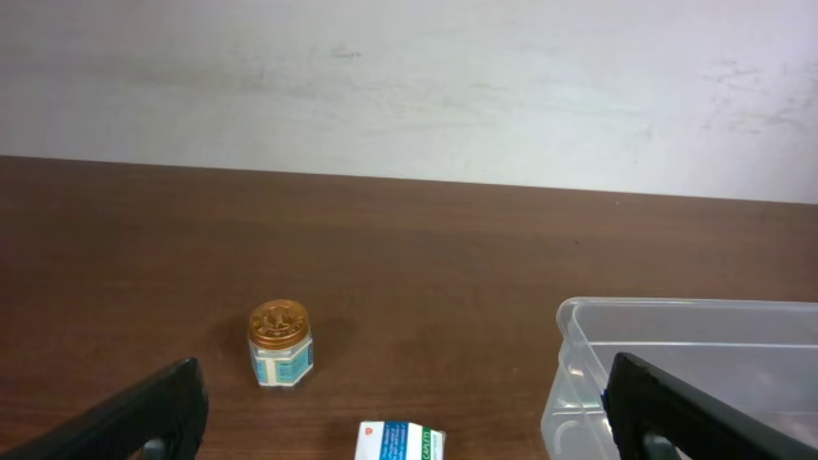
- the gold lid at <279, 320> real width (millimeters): 38
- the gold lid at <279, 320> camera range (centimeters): 27.6
